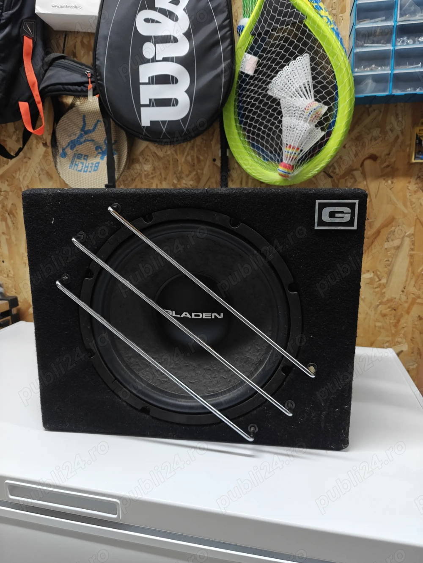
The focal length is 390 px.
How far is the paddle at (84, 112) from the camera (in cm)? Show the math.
Endpoints: (63, 54), (89, 188)
Actual size ~ 33.5 cm
Size in pixels = sqrt((89 - 63)**2 + (188 - 54)**2) = 136 px
Distance from the camera = focal length * actual size / size in pixels = 390 * 33.5 / 136 = 96.1 cm
